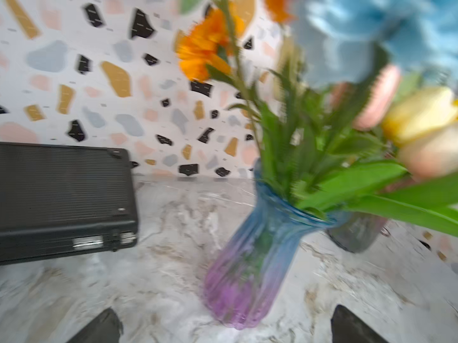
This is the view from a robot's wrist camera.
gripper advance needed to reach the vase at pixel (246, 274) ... 12.7 cm
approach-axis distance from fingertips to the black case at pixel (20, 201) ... 19.7 cm
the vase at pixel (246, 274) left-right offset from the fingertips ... 2.6 cm to the right
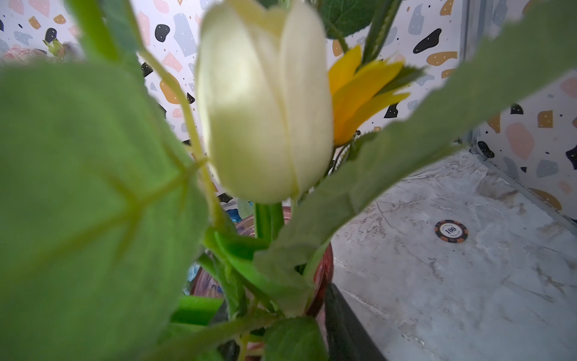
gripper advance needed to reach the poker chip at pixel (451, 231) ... 18.5 cm
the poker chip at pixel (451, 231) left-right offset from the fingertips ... 25.7 cm to the right
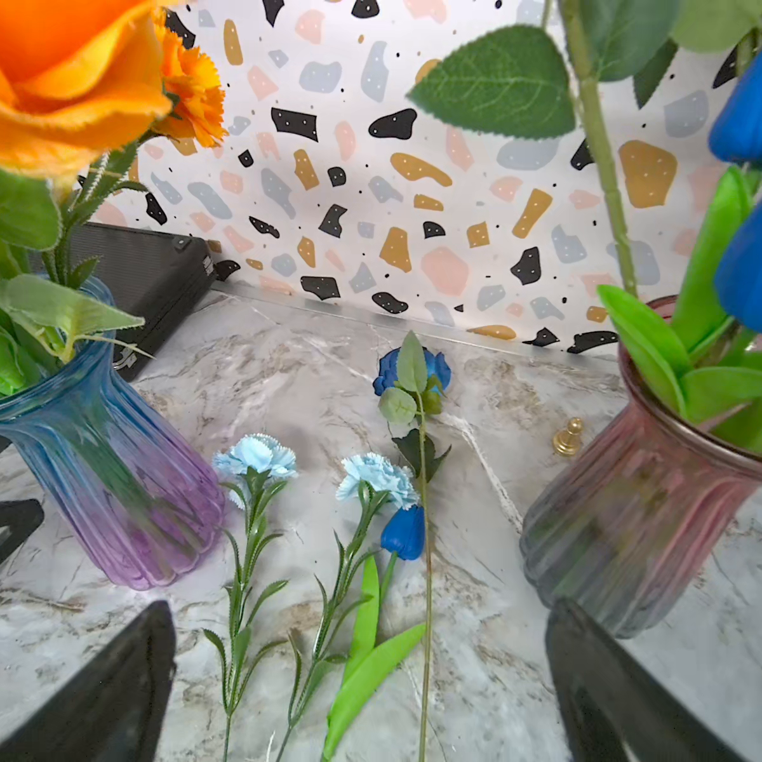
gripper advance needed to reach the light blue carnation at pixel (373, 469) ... 21.3 cm
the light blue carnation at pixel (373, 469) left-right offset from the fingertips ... 0.6 cm to the right
